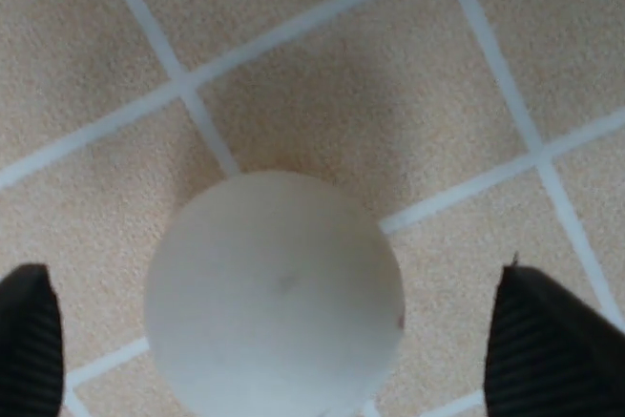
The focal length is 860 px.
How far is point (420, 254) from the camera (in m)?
0.148
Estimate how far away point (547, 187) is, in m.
0.144
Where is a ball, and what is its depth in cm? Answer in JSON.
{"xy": [275, 289], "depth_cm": 11.1}
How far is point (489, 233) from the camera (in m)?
0.146
